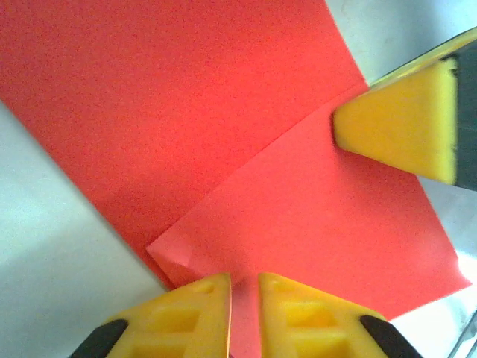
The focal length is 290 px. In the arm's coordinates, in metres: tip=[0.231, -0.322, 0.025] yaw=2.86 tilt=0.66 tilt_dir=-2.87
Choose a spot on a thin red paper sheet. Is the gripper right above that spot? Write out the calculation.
Thin red paper sheet: at (151, 97)
Spot straight below the gripper: (230, 277)
Error right in the picture ≈ -0.024 m
Error up in the picture ≈ 0.059 m
Picture right, in the arm's axes = (cos(yaw), sin(yaw)) = (cos(2.86), sin(2.86)) = (-0.961, 0.278)
Picture up, in the arm's axes = (-sin(yaw), cos(yaw)) = (-0.278, -0.961)
Move = error right × picture right + error up × picture up = -0.024 × (-0.961, 0.278) + 0.059 × (-0.278, -0.961) = (0.007, -0.063) m
Target = tip + move = (0.231, -0.322) + (0.007, -0.063) = (0.238, -0.385) m
Distance to move = √(0.007² + (-0.063)²) = 0.063 m
Lined up (within 0.02 m)? 0.063 ≥ 0.02, so no
